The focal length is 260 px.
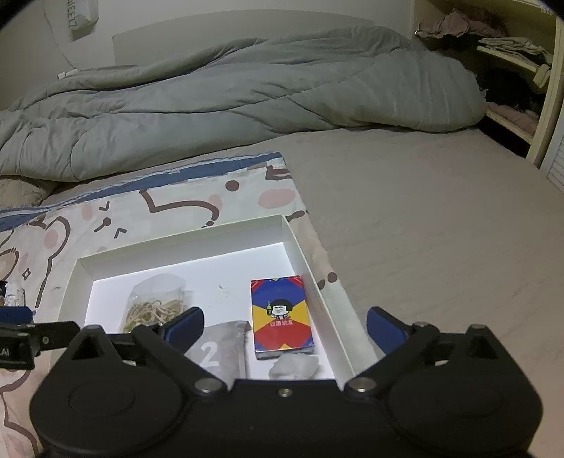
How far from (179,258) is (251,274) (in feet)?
0.349

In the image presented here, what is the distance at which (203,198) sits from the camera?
0.447m

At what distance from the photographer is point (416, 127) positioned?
2.278ft

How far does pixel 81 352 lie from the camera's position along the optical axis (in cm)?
6.1

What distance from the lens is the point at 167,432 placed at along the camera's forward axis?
0.037 m

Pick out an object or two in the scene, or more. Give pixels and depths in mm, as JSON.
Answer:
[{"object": "crumpled white wad", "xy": [294, 365], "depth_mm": 226}, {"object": "shallow white box", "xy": [176, 246], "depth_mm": 333}]

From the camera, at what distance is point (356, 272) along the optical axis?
1.168ft

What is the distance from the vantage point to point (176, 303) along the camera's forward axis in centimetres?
28.0

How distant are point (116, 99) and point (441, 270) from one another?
912 millimetres

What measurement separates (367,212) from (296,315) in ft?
0.828

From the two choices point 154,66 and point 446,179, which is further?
point 154,66

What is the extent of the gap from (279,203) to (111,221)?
0.310 metres

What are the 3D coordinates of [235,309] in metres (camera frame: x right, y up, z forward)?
(-0.062, -0.077, 0.300)

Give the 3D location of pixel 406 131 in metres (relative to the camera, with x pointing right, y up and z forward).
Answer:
(0.370, 0.352, 0.703)

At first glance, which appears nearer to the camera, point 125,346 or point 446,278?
point 125,346

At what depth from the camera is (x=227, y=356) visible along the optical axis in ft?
0.766

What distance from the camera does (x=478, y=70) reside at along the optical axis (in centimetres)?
74.4
